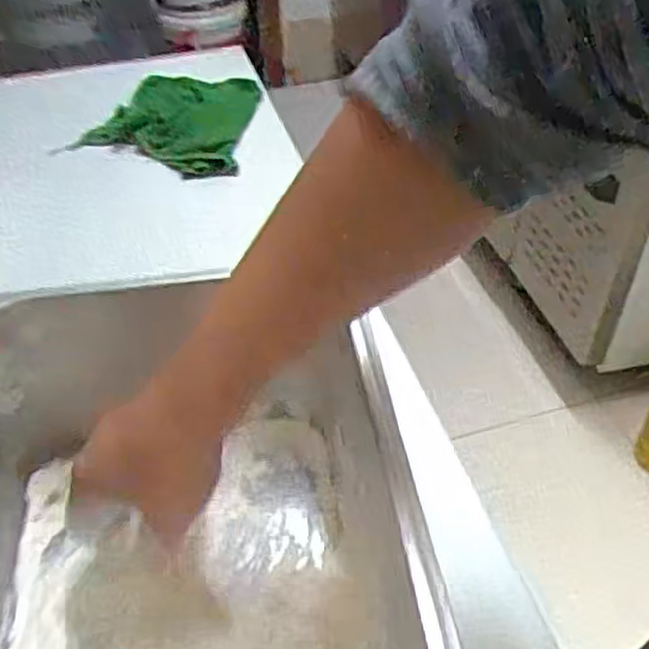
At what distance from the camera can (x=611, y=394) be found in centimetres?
165.9

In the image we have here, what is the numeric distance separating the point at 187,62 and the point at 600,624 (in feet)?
4.23

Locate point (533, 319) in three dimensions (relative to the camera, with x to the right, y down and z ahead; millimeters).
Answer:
(451, -12, 1608)

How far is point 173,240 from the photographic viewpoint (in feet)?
3.13

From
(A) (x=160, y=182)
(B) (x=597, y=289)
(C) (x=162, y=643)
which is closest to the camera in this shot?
(C) (x=162, y=643)

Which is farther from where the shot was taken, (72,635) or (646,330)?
(646,330)

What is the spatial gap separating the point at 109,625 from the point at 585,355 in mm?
1395

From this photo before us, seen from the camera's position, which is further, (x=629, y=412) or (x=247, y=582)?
(x=629, y=412)

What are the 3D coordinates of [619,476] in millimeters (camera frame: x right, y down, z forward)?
(633, 327, 1598)

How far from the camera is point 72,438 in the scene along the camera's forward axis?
544mm

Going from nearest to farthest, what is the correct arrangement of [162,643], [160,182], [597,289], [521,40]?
[521,40] < [162,643] < [160,182] < [597,289]

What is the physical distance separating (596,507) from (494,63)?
58.74 inches

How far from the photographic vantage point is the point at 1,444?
0.49 metres

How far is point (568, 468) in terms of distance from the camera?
1613 millimetres

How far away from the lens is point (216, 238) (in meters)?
0.96

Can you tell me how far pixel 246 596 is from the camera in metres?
0.46

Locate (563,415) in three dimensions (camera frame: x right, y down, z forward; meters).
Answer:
(0.535, 0.204, 1.673)

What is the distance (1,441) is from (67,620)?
0.12 metres

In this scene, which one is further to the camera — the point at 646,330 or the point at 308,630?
the point at 646,330

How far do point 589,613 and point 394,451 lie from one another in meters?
1.32

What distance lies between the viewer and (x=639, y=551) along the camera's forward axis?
60.34 inches

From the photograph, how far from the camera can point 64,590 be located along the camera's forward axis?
0.47 m

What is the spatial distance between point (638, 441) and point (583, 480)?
0.472 feet
